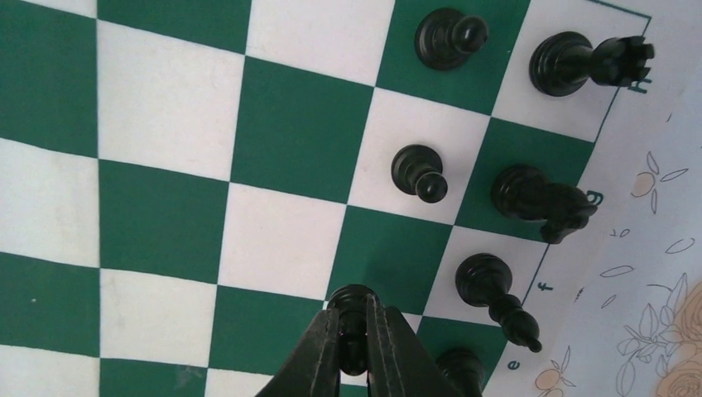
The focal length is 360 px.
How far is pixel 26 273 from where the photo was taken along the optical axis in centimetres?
11.2

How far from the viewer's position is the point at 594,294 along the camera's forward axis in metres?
0.138

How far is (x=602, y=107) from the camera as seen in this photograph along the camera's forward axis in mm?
111

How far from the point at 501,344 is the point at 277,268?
0.093m

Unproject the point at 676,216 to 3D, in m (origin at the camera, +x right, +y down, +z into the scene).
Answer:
(0.119, 0.005, 0.129)

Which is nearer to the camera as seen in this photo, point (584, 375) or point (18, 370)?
point (18, 370)

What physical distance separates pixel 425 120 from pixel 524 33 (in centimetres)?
3.7

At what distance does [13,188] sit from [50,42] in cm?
4.4

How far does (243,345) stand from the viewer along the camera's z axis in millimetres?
129

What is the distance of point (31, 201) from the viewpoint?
0.342 feet

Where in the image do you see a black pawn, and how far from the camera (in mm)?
[353,298], 100 mm

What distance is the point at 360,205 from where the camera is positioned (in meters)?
0.115

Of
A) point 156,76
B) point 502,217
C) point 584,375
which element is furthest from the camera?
point 584,375

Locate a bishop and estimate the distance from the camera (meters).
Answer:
[492,296], 0.114 meters

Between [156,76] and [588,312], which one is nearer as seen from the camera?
[156,76]

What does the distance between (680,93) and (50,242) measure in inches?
8.02

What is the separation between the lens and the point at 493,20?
0.326 feet

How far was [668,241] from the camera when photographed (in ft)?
0.434

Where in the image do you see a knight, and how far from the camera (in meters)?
[539,201], 0.099 meters

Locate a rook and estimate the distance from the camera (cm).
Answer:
(579, 65), 9.1 cm

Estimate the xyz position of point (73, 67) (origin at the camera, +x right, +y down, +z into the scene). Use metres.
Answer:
(-0.074, -0.036, 0.093)
